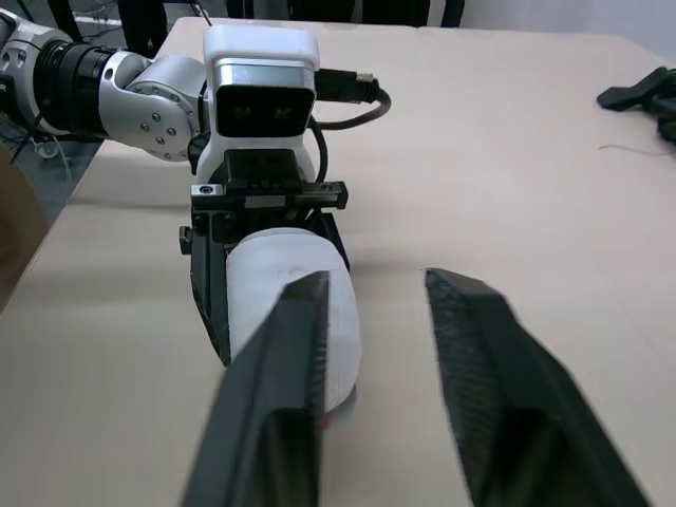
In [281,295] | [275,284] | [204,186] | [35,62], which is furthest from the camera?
[35,62]

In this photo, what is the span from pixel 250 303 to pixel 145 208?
0.720 ft

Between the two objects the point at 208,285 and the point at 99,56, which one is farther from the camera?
the point at 99,56

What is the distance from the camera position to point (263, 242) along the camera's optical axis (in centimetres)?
14.7

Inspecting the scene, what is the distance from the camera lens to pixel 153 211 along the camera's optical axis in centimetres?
31.2

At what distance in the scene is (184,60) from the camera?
27.0 cm

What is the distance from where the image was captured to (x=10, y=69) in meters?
0.258

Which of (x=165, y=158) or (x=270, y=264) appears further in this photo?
(x=165, y=158)

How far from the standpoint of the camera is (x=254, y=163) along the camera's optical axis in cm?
19.7

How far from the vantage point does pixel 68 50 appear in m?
0.264

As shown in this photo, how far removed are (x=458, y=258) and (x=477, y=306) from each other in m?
0.222

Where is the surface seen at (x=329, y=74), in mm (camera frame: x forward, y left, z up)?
(192, 6, 82)

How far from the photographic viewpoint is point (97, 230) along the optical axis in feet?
0.960

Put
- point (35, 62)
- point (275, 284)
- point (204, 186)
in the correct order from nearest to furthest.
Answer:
1. point (275, 284)
2. point (204, 186)
3. point (35, 62)

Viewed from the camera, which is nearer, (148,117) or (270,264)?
(270,264)

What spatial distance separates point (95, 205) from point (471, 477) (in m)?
0.328

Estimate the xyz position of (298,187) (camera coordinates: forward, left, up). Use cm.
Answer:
(19.4, 2.1, 3.0)

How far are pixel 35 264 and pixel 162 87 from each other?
141 millimetres

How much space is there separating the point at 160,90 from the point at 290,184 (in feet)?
0.411

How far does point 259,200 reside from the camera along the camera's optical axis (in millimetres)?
191

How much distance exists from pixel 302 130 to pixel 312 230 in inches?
1.94

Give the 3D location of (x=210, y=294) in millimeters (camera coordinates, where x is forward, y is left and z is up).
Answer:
(169, 54, -17)

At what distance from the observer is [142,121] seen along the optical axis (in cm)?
26.3
